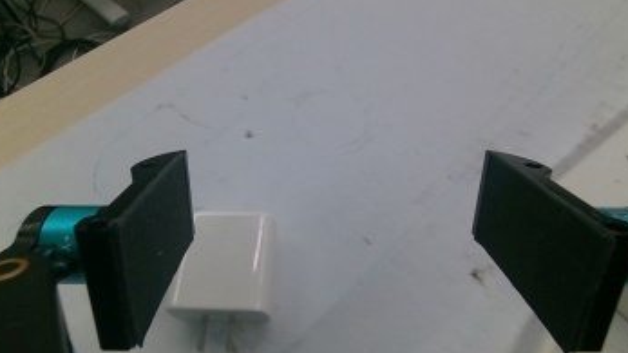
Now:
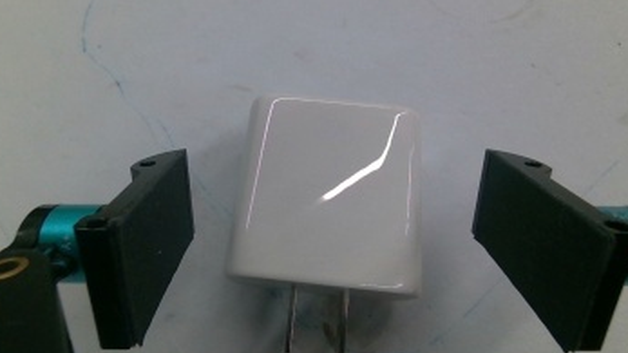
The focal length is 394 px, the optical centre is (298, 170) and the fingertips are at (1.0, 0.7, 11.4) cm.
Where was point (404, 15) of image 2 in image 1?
[287, 149]
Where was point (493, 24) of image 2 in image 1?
[340, 149]
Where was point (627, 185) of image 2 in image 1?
[417, 242]
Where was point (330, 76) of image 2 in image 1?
[239, 193]
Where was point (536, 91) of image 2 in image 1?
[364, 189]
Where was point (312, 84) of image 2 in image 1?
[228, 198]
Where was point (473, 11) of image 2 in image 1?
[329, 142]
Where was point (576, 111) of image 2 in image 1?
[388, 199]
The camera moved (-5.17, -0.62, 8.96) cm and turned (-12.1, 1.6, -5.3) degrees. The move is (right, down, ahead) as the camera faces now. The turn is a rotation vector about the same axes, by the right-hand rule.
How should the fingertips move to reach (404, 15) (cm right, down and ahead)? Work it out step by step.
Match in image 1: (287, 149)
Lens distortion: small
Corrected for the turn = (287, 149) rotated by (12.1, -1.6, 5.3) degrees = (281, 62)
Parallax in x = 281 − 404 = -123 px
Pixels from centre = 281 − 298 = -17 px
Depth = (focal length × move right − pixels from centre × move ahead) / parallax = (394 × (-5.17) − (-17) × 8.96) / (-123) = (-2036.98 − (-152.32)) / (-123) = -1884.66 / (-123) = 15.3 cm
Right of the camera = (x − centre x) × depth / focal length = (404 − 298) × 15.3 / 394 = 4.1 cm
Down from the camera = (y − centre y) × depth / focal length = (15 − 170) × 15.3 / 394 = -6.0 cm
From the fingertips = (right, down, depth) − fingertips = (4.1, -6.0, 15.3) − (1.0, 0.7, 11.4) = (3.1, -6.7, 3.9) cm
Is that point where the fingertips would close? no
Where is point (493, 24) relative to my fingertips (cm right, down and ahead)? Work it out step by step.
Match in image 1: (340, 149)
Lens distortion: small
Corrected for the turn = (340, 149) rotated by (12.1, -1.6, 5.3) degrees = (336, 67)
Parallax in x = 336 − 493 = -157 px
Pixels from centre = 336 − 298 = 38 px
Depth = (focal length × move right − pixels from centre × move ahead) / parallax = (394 × (-5.17) − 38 × 8.96) / (-157) = (-2036.98 − 340.48) / (-157) = -2377.46 / (-157) = 15.1 cm
Right of the camera = (x − centre x) × depth / focal length = (493 − 298) × 15.1 / 394 = 7.5 cm
Down from the camera = (y − centre y) × depth / focal length = (24 − 170) × 15.1 / 394 = -5.6 cm
From the fingertips = (right, down, depth) − fingertips = (7.5, -5.6, 15.1) − (1.0, 0.7, 11.4) = (6.5, -6.3, 3.7) cm
Is that point where the fingertips would close? no
